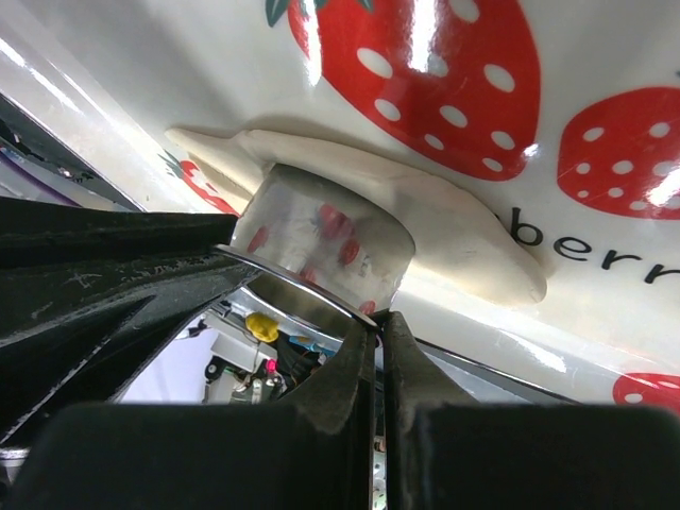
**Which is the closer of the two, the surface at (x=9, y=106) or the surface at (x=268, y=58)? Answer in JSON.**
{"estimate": "surface at (x=268, y=58)"}

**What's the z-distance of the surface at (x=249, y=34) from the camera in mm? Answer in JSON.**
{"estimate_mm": 103}

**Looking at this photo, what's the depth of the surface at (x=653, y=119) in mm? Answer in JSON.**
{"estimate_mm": 64}

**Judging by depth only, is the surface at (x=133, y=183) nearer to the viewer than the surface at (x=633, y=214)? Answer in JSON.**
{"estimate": false}

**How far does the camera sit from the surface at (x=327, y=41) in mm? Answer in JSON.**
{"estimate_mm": 90}

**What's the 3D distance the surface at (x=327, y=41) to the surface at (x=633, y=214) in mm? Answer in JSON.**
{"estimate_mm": 68}

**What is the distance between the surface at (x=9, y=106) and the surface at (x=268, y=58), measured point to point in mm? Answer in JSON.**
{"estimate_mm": 222}

